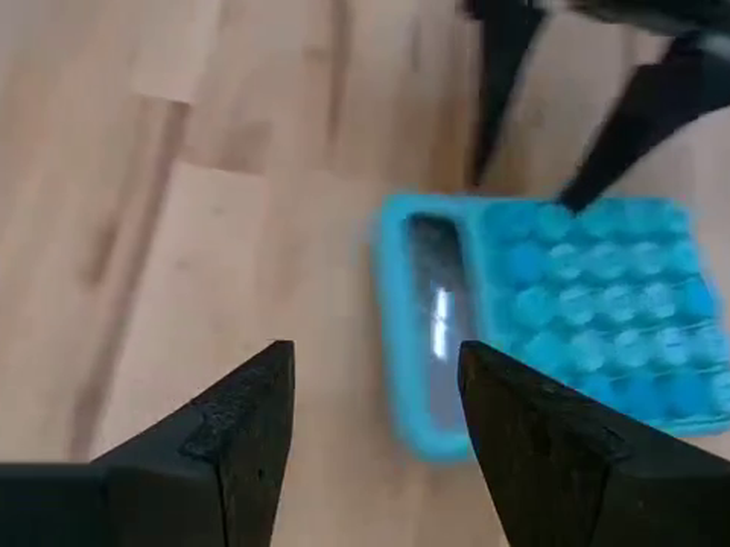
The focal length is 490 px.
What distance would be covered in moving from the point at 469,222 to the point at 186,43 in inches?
6.61

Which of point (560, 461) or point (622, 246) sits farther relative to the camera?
point (622, 246)

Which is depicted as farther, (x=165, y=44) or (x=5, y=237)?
(x=165, y=44)

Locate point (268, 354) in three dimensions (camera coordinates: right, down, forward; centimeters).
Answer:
(-1.9, 1.6, 9.6)

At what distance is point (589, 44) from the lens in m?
0.29

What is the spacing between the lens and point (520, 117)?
0.27 metres

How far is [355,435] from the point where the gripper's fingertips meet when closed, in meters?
0.11

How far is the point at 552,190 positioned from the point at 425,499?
161 millimetres

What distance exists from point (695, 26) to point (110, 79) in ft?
0.80

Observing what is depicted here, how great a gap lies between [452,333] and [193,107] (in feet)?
0.53

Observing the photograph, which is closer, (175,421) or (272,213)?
(175,421)

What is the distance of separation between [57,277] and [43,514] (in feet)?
0.66

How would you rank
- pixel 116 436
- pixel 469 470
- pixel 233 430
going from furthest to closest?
1. pixel 469 470
2. pixel 116 436
3. pixel 233 430

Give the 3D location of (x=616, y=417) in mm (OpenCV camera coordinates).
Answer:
(36, 21, 72)

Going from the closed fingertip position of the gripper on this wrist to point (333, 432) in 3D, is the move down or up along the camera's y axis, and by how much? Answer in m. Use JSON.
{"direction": "down", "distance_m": 0.046}

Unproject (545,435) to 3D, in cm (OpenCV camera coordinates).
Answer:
(2.6, 2.4, 7.3)

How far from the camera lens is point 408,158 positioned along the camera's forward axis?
246 millimetres

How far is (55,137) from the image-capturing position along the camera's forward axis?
0.22m

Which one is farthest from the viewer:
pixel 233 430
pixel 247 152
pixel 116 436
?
pixel 247 152

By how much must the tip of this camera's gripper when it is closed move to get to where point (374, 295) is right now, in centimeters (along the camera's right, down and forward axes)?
(0.0, -1.0, 11.4)

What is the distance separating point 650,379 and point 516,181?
4.42 inches

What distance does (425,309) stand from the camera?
7.74 inches

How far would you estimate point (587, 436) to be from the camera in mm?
65

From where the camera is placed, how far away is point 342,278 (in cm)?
22.3

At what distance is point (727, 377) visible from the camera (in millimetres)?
191

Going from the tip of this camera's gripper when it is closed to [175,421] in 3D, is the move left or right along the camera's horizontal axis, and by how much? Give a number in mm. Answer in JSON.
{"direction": "left", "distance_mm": 30}

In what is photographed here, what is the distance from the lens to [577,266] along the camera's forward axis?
19.9cm
